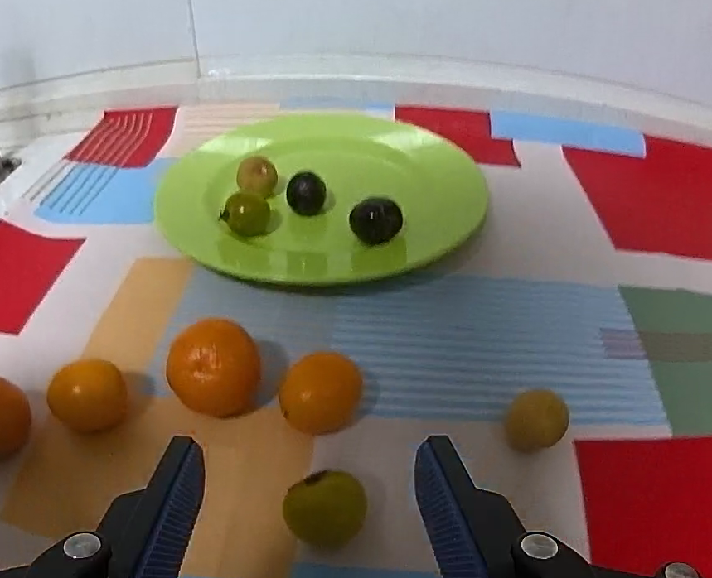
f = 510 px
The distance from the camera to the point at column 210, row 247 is 277mm.
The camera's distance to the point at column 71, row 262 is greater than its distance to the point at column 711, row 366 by 59mm.
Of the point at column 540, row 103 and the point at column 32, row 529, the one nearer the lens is the point at column 32, row 529.
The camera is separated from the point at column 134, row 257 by 296mm.
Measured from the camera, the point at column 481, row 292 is 274mm away.
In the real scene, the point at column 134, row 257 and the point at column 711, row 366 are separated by 348mm, point to point.
